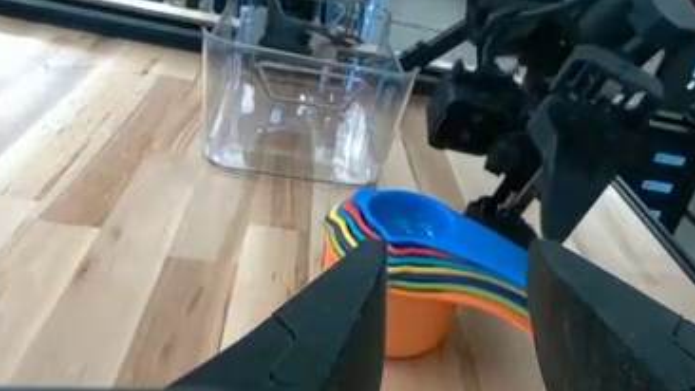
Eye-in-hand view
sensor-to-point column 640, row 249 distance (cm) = 52
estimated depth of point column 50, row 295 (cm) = 35
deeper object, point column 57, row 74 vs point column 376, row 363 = point column 57, row 74
